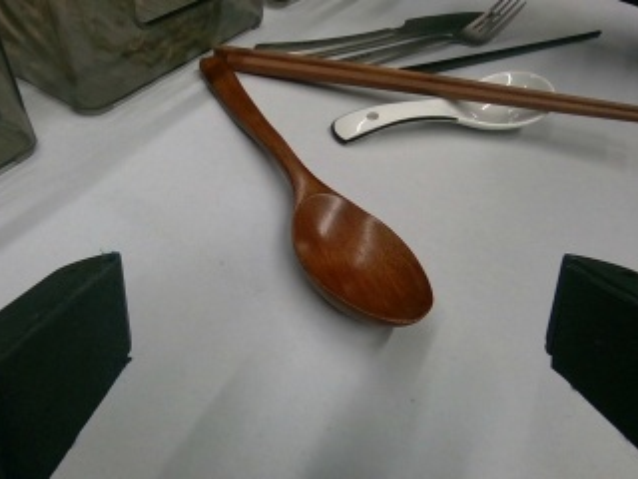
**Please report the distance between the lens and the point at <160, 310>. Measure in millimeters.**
~145 mm.

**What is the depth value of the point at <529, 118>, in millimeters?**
~251 mm.

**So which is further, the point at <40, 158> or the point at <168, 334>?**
The point at <40, 158>.

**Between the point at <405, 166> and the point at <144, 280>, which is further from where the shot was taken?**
The point at <405, 166>.

